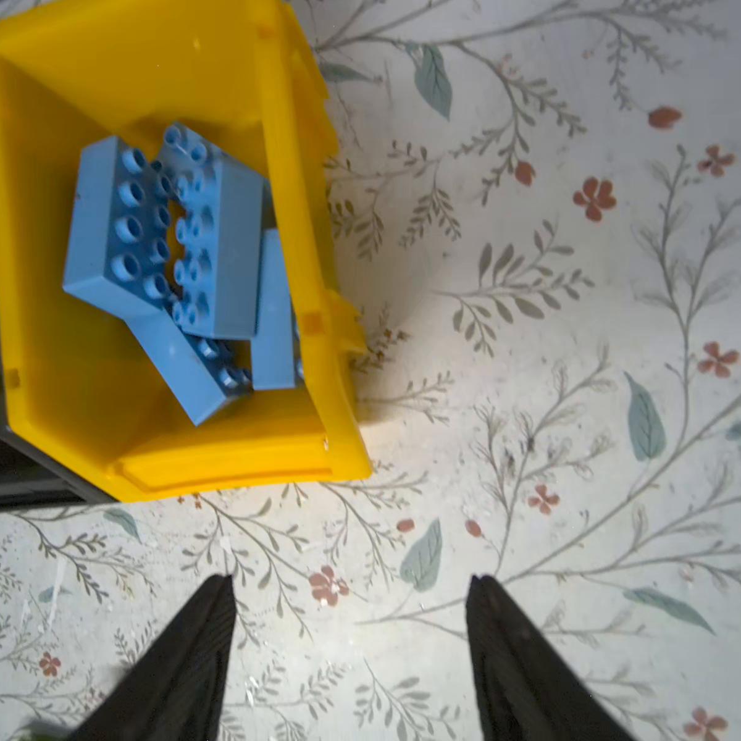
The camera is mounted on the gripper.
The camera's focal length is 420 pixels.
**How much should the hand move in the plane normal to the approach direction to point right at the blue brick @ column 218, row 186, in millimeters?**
left by 54 millimeters; up by 73 millimeters

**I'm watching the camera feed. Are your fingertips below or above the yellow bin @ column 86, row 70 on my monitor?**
below

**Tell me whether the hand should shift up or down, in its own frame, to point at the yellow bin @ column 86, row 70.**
up

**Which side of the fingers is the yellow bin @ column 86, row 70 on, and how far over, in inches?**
left by 4.3 inches

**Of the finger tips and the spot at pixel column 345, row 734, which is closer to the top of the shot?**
the finger tips

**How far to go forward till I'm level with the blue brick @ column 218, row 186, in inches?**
4.3 inches

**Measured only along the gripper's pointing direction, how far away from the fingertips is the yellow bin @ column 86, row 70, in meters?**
0.135 meters

